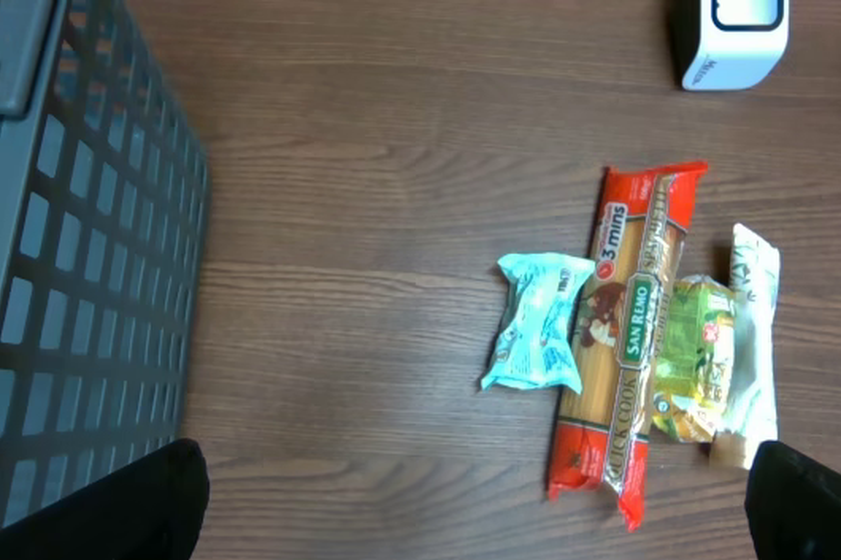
The grey basket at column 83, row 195: lateral and vertical shift needed to align the TCP?
7 in to the left, 0 in up
How far forward along the approach axis does the grey basket sit relative to the gripper's fingertips?
6 in
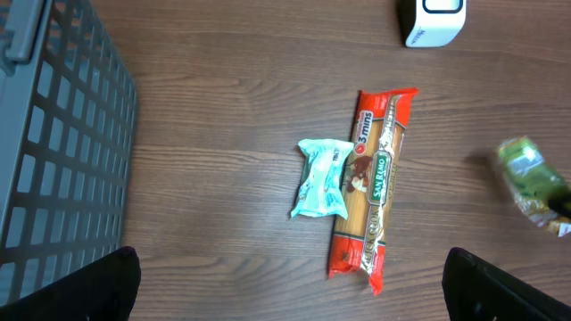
The grey basket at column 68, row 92: lateral and vertical shift needed to align the TCP?
8 in to the left, 1 in up
How far forward along the approach axis does the grey basket sit relative to the gripper's fingertips?
7 in
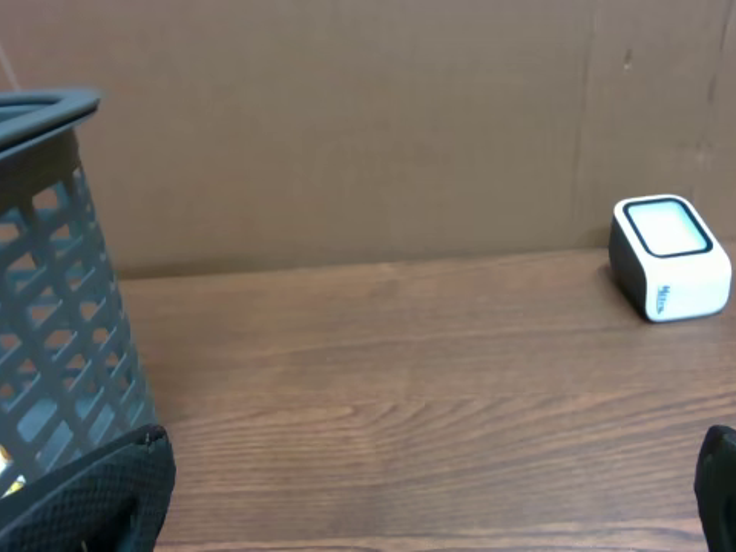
How far forward along the approach axis does the grey basket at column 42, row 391 sit relative to the gripper's fingertips?
5 in
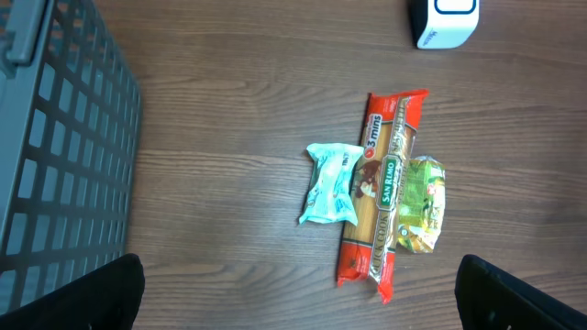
How far forward along the approach axis does the grey basket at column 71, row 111 sit relative to the gripper's fingertips?
7 in
